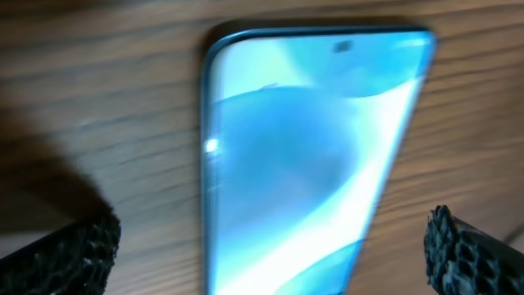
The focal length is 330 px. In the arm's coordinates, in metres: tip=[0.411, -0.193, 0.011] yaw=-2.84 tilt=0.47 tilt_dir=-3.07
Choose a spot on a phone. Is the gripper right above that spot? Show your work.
Phone: at (310, 90)
Where the gripper would land: (249, 192)
Offset right in the picture ≈ 0.020 m
Offset up in the picture ≈ 0.034 m
Picture right, in the arm's axes = (cos(yaw), sin(yaw)) = (cos(-2.84), sin(-2.84)) = (-0.955, -0.297)
Picture up, in the arm's axes = (-sin(yaw), cos(yaw)) = (0.297, -0.955)
Move = offset right × picture right + offset up × picture up = 0.020 × (-0.955, -0.297) + 0.034 × (0.297, -0.955) = (-0.009, -0.038) m
Target = tip + move = (0.411, -0.193) + (-0.009, -0.038) = (0.402, -0.231) m
Length of the move = √((-0.009)² + (-0.038)²) = 0.039 m
Lined up (within 0.02 m)? 0.039 ≥ 0.02, so no
